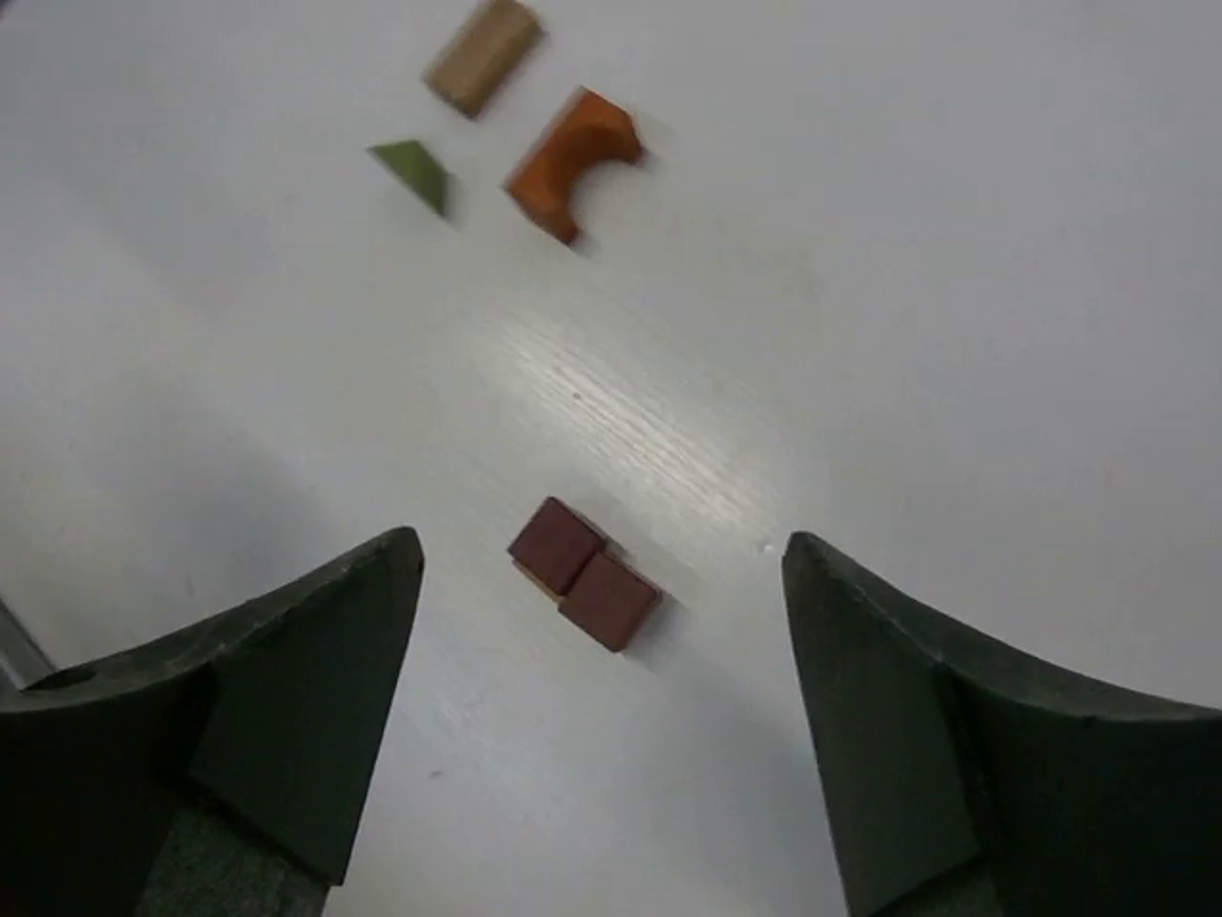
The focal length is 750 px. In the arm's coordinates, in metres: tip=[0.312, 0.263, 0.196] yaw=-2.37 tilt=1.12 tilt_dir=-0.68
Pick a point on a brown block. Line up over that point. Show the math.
Brown block: at (592, 132)
Going straight down, the gripper lands at: (711, 593)
Error right in the image ≈ -0.047 m
Error up in the image ≈ 0.206 m
Image right, in the arm's axes = (cos(yaw), sin(yaw)) = (cos(-2.37), sin(-2.37)) = (-0.717, -0.697)
Image up, in the arm's axes = (-sin(yaw), cos(yaw)) = (0.697, -0.717)
Move = error right × image right + error up × image up = -0.047 × (-0.717, -0.697) + 0.206 × (0.697, -0.717) = (0.177, -0.115) m
Target = tip + move = (0.312, 0.263) + (0.177, -0.115) = (0.489, 0.148) m
Distance to move = √(0.177² + (-0.115)²) = 0.211 m
Already lined up (within 0.02 m)? 0.211 ≥ 0.02, so no
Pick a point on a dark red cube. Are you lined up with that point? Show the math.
Dark red cube: at (608, 602)
Going straight down, the gripper lands at: (711, 593)
Error right in the image ≈ -0.038 m
Error up in the image ≈ -0.005 m
Image right, in the arm's axes = (cos(yaw), sin(yaw)) = (cos(-2.37), sin(-2.37)) = (-0.717, -0.697)
Image up, in the arm's axes = (-sin(yaw), cos(yaw)) = (0.697, -0.717)
Move = error right × image right + error up × image up = -0.038 × (-0.717, -0.697) + (-0.005) × (0.697, -0.717) = (0.024, 0.030) m
Target = tip + move = (0.312, 0.263) + (0.024, 0.030) = (0.336, 0.293) m
Distance to move = √(0.024² + 0.030²) = 0.038 m
Lined up (within 0.02 m)? 0.038 ≥ 0.02, so no
